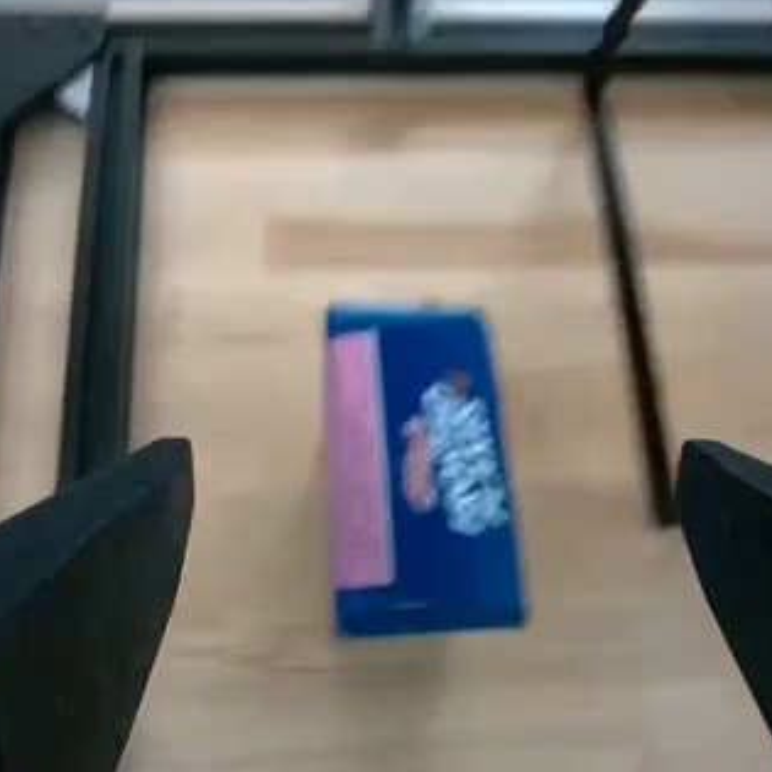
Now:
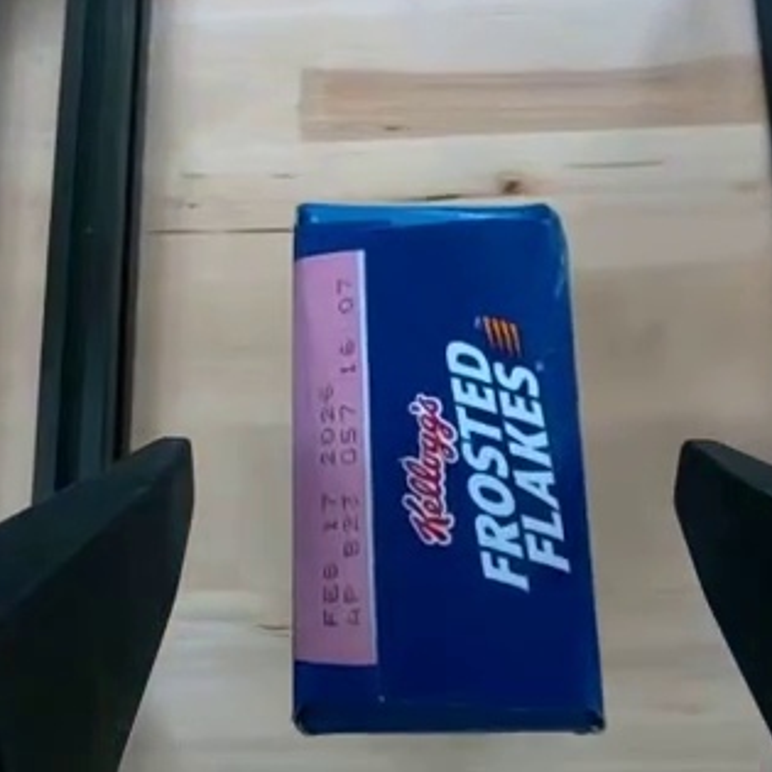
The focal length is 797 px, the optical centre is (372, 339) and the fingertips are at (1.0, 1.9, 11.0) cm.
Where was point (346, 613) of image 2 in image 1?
[369, 552]
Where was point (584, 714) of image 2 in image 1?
[515, 611]
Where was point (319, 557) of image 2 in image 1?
[348, 519]
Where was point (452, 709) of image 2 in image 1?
[439, 612]
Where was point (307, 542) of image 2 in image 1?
[340, 511]
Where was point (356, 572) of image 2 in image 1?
[374, 525]
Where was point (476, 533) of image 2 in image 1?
[445, 503]
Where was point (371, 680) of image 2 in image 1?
[387, 593]
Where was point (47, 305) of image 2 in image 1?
[67, 389]
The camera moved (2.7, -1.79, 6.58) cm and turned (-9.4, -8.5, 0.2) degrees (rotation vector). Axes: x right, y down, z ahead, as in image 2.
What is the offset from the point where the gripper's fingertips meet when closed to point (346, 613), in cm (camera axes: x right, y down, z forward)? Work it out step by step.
Match in image 1: (369, 552)
Lens distortion: small
Corrected for the turn = (369, 552) rotated by (9.4, 8.5, -0.2) degrees = (487, 418)
Disparity in y = 418 - 613 = -195 px
Pixels from centre = 418 - 339 = 79 px
Depth = (focal length · move down - pixels from centre · move ahead) / disparity = (797 · (-1.79) - 79 · 6.58) / (-195) = (-1426.63 - 519.82) / (-195) = -1946.45 / (-195) = 10.0 cm
Right of the camera = (x - centre x) · depth / focal length = (346 - 372) · 10.0 / 797 = -0.3 cm
Down from the camera = (y - centre y) · depth / focal length = (613 - 339) · 10.0 / 797 = 3.4 cm
Offset = (right, down, depth) - fingertips = (-0.3, 3.4, 10.0) - (1.0, 1.9, 11.0) = (-1.3, 1.5, -1.0) cm
Between the fingers? maybe
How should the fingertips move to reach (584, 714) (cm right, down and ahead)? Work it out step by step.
Match in image 1: (515, 611)
Lens distortion: small
Corrected for the turn = (515, 611) rotated by (9.4, 8.5, -0.2) degrees = (634, 478)
Disparity in y = 478 - 714 = -236 px
Pixels from centre = 478 - 339 = 139 px
Depth = (focal length · move down - pixels from centre · move ahead) / disparity = (797 · (-1.79) - 139 · 6.58) / (-236) = (-1426.63 - 914.62) / (-236) = -2341.25 / (-236) = 9.9 cm
Right of the camera = (x - centre x) · depth / focal length = (584 - 372) · 9.9 / 797 = 2.6 cm
Down from the camera = (y - centre y) · depth / focal length = (714 - 339) · 9.9 / 797 = 4.7 cm
Offset = (right, down, depth) - fingertips = (2.6, 4.7, 9.9) - (1.0, 1.9, 11.0) = (1.6, 2.8, -1.1) cm
Between the fingers? no
